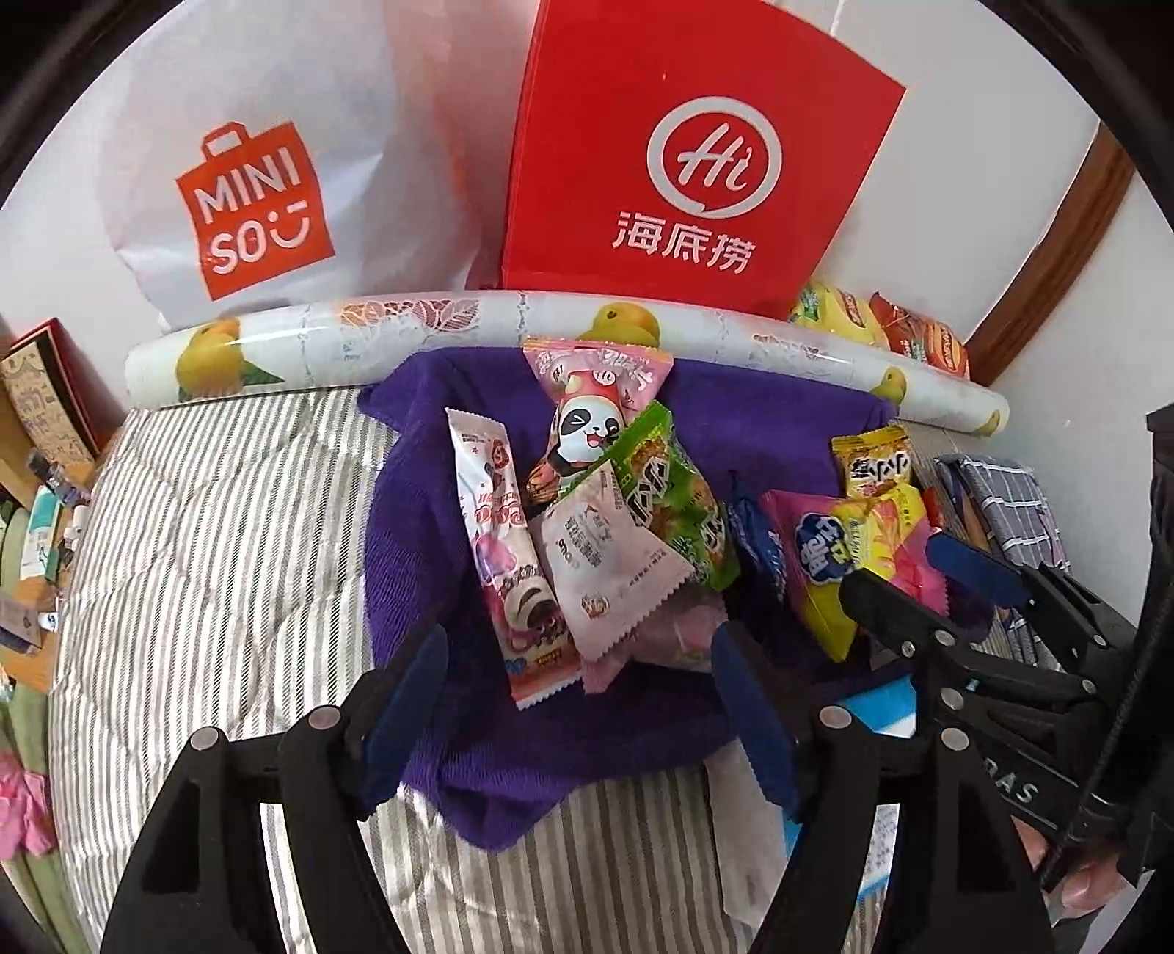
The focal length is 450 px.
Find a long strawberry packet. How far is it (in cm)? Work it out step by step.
Pixel: (500, 544)
Edge pixels: (471, 413), (550, 694)
Size in pixels = √((550 - 471)² + (694 - 413)²) = 292 px
Actual size ≈ 12.4 cm
Depth = focal length × actual size / size in pixels = 450 × 12.4 / 292 = 19.1 cm
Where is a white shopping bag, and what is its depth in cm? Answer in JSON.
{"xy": [257, 199], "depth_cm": 14.9}
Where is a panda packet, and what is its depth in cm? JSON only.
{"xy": [588, 426], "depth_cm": 19.8}
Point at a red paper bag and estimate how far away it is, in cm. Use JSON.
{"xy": [698, 147], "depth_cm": 19.0}
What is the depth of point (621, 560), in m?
0.167
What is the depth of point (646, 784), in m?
0.165
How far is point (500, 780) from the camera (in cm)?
12.7
